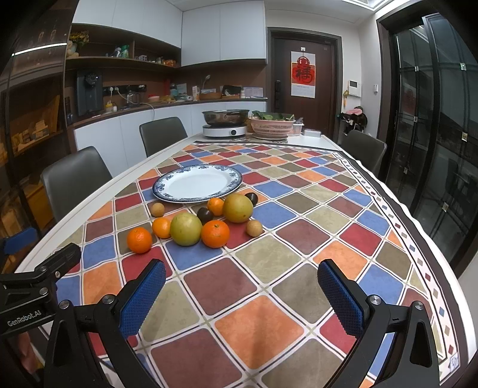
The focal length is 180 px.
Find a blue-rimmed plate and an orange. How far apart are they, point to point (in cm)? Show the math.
Blue-rimmed plate: at (203, 182), depth ≈ 44.2 cm
Orange: at (214, 233), depth ≈ 24.3 cm
Gap across the image ≈ 11.1 cm
Depth gap = 44.2 - 24.3 = 19.9 cm
Distance = sqrt(gap across the image^2 + depth gap^2) = sqrt(11.1^2 + 19.9^2) = 22.8 cm
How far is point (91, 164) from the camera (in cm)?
68.2
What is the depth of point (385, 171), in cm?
153.9
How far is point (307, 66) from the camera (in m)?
1.805
